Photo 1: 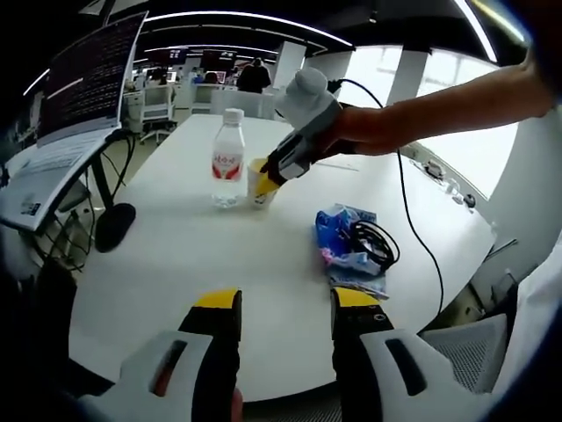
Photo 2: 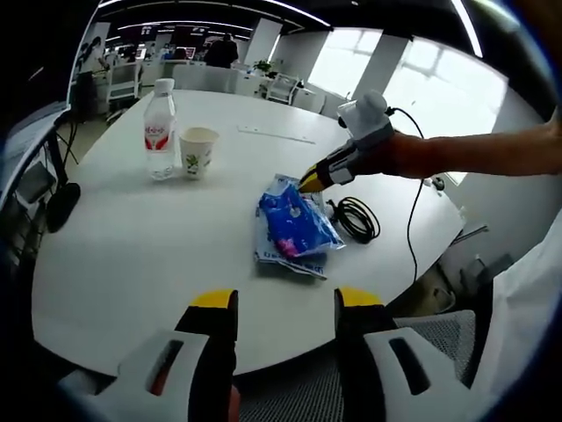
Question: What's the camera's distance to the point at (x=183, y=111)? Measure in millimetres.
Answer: around 530 mm

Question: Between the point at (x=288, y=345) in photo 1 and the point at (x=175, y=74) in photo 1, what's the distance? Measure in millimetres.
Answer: around 3933 mm

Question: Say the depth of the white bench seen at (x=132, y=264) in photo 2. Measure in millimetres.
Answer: around 161 mm

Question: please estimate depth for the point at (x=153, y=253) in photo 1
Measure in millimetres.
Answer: around 214 mm

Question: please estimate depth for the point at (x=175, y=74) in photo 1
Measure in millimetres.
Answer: around 2250 mm

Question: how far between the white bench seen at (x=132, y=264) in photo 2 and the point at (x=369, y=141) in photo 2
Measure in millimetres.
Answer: around 350 mm

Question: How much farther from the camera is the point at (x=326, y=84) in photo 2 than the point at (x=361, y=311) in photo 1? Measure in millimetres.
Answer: 3225 mm

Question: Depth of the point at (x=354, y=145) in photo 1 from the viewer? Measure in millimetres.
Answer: around 225 mm

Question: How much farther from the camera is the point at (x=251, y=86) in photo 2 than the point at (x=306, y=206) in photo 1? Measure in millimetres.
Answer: 2293 mm

